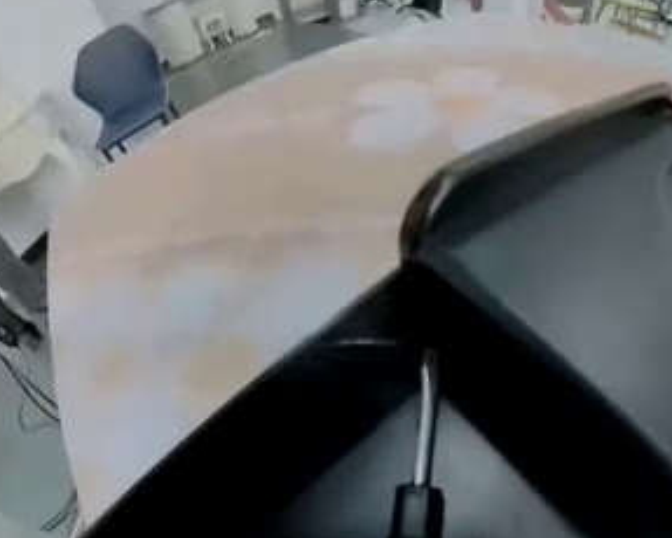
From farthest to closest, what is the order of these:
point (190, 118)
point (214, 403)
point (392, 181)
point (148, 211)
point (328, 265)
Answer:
point (190, 118) > point (148, 211) > point (392, 181) > point (328, 265) > point (214, 403)

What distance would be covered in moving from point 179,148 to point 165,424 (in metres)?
0.307

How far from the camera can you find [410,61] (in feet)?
1.312

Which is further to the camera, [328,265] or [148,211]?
[148,211]

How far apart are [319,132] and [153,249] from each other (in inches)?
6.32

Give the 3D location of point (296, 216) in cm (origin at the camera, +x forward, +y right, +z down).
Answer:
(23.6, -2.5, -3.4)

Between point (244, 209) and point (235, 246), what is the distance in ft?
0.126

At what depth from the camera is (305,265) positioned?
202 millimetres

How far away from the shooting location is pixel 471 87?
0.326 meters

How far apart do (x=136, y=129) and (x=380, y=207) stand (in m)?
1.767

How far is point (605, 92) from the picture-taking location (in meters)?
0.294

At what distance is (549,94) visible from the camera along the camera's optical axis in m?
0.298

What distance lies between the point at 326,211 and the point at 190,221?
0.107 meters

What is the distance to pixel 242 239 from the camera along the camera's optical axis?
23.4cm

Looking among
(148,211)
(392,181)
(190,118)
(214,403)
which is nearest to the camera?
(214,403)

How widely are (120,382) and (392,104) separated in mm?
301

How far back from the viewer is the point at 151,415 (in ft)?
0.529

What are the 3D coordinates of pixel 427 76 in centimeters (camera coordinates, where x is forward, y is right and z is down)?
(36.2, 8.4, -20.5)

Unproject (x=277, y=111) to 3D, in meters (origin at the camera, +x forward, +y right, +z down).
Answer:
(0.372, -0.061, -0.160)

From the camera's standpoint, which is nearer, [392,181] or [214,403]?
[214,403]

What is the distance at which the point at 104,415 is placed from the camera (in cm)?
17.0

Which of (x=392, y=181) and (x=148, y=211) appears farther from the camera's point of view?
(x=148, y=211)

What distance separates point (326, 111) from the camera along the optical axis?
343 millimetres
